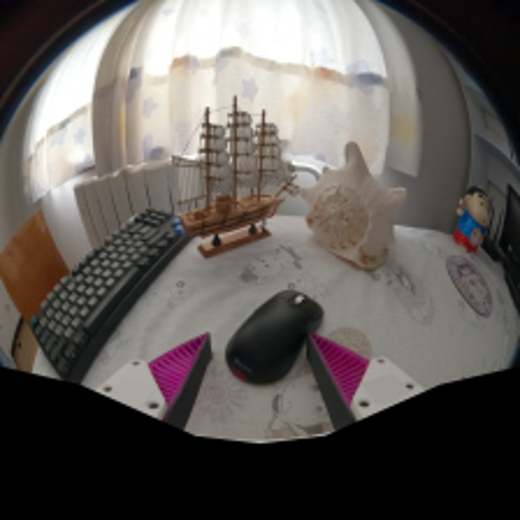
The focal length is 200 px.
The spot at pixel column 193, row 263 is 0.0 inches above the work surface.
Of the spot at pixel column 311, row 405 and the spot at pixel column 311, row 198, the spot at pixel column 311, row 198 is higher.
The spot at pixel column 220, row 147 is 6.6 inches above the work surface.
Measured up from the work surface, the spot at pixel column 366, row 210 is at 3.5 inches.
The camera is 7.7 inches above the work surface.
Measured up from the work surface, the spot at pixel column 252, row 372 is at 0.6 inches.
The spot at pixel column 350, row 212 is 3.1 inches above the work surface.
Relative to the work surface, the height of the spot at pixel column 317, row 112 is 10.0 inches.
